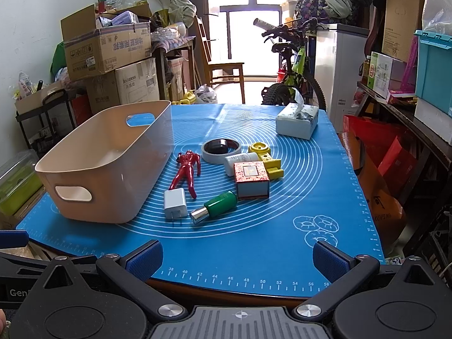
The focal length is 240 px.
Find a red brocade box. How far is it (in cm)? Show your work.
Pixel: (252, 179)
Endpoints: (235, 181), (269, 178)
Apparent size = sqrt((269 - 235)**2 + (181 - 178)**2) = 34 px
Real size ~ 5.4 cm
Depth = focal length * real size / apparent size = 240 * 5.4 / 34 = 38.1 cm
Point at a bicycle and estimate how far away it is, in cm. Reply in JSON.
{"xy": [297, 77], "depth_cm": 112.5}
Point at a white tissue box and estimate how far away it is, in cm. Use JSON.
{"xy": [295, 124], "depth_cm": 54.7}
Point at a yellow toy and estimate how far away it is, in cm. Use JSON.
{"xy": [260, 148], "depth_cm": 48.1}
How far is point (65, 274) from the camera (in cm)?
6.8
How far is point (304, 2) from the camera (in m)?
1.62
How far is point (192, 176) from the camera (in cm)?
40.8
